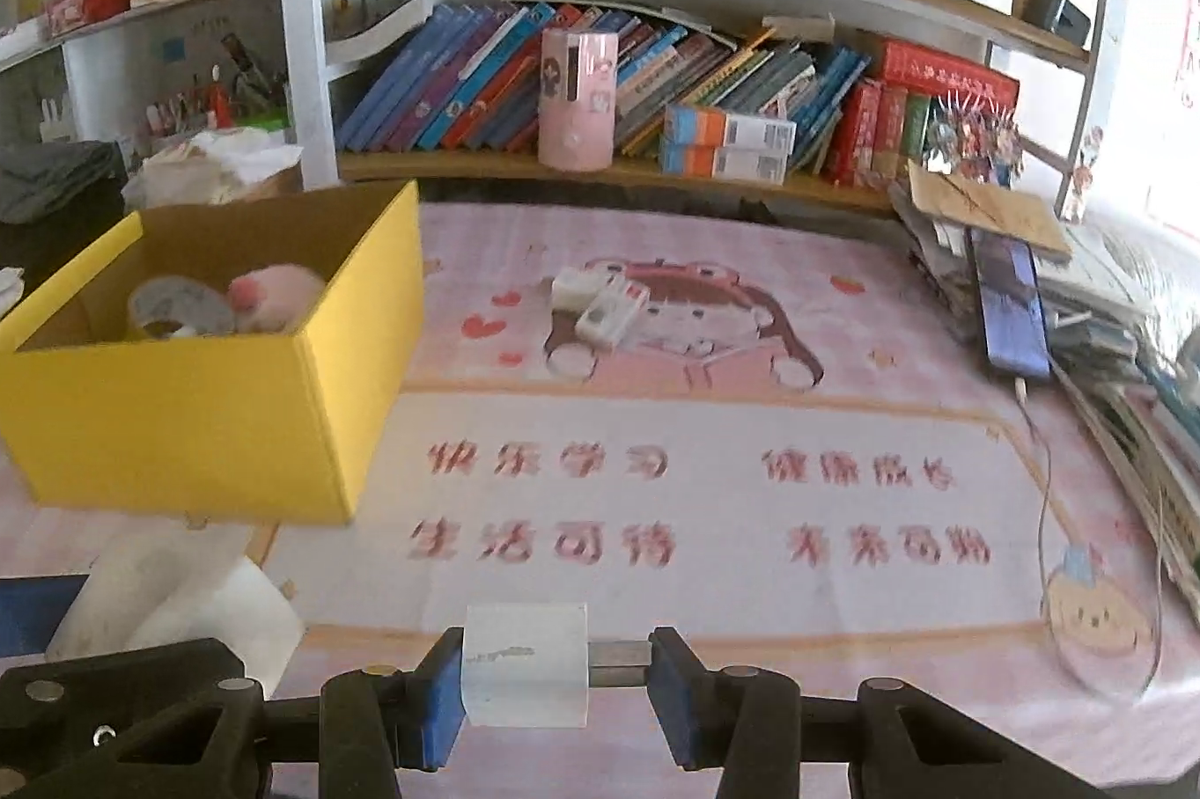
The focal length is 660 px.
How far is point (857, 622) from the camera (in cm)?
30.1
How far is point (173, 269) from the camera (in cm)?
44.4
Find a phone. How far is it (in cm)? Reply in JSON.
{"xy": [1011, 311], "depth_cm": 47.1}
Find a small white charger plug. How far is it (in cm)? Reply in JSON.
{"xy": [524, 663], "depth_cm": 13.0}
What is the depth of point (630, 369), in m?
0.453
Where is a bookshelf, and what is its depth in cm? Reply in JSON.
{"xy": [667, 104], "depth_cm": 66.1}
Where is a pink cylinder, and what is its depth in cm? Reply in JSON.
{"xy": [577, 97], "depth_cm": 60.9}
